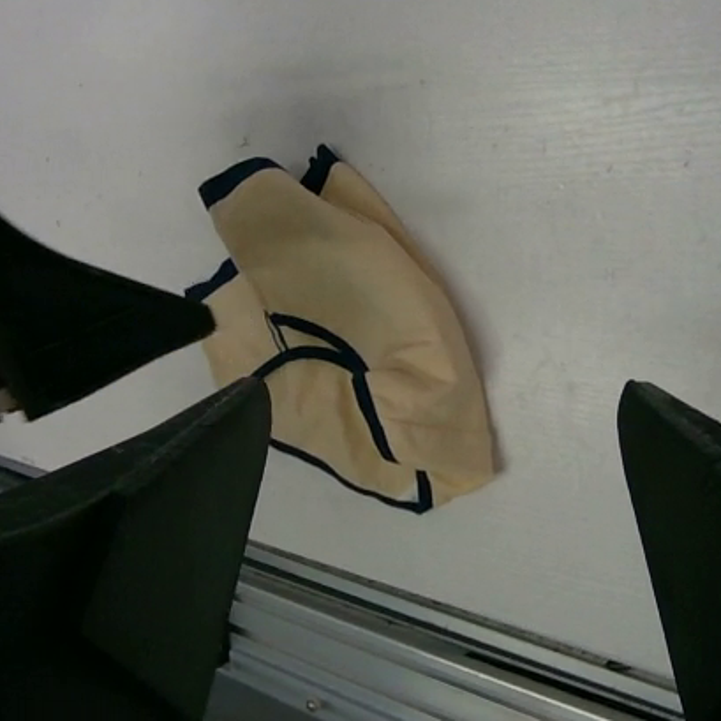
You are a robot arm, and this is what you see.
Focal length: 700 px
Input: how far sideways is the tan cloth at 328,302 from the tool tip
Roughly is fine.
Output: Left 7 cm
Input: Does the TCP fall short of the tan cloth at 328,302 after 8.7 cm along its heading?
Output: Yes
